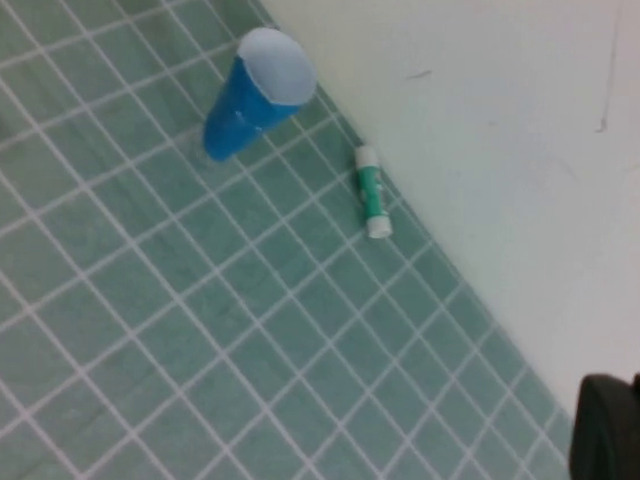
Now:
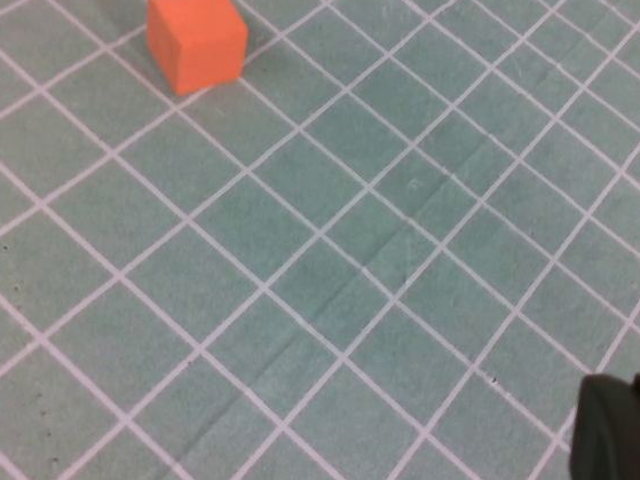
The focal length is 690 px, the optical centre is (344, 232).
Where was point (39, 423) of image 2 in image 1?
out of view
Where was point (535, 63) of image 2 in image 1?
[219, 296]
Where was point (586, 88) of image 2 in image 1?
[257, 324]
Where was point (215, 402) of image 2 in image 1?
out of view
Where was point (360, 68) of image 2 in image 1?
[48, 287]
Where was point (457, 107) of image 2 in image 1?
[133, 335]
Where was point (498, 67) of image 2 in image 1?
[185, 297]
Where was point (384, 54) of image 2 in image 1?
[77, 275]
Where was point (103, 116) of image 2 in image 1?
out of view
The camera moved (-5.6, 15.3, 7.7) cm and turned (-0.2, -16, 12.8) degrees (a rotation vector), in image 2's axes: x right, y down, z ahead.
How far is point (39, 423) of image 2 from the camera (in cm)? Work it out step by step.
Same point in image 1: out of view, so can't triangulate
Estimated depth ≈ 26.9 cm
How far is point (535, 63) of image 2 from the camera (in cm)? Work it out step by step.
Same point in image 1: (219, 296)
Lens distortion: small
With the camera's turn undone = (219, 296) rotated by (0.2, 16, -12.8) degrees = (429, 297)
Disparity in y = 297 - 63 = 234 px
Pixels from centre = 297 - 232 = 65 px
Depth = (focal length × move down - pixels from centre × move ahead) / disparity = (690 × 15.3 - 65 × 7.7) / 234 = (10557 - 500.5) / 234 = 10056.5 / 234 = 43.0 cm
